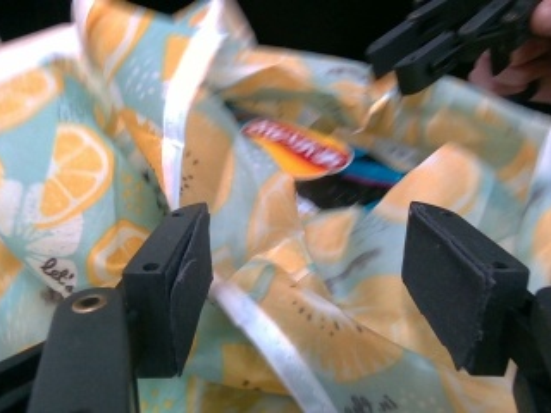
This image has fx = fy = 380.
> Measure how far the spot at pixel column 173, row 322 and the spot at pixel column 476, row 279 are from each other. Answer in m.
0.059 m
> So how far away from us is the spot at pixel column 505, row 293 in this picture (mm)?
69 mm
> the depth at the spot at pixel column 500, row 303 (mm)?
69 mm
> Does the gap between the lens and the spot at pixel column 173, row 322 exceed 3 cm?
yes
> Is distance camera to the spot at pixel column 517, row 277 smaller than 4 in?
yes
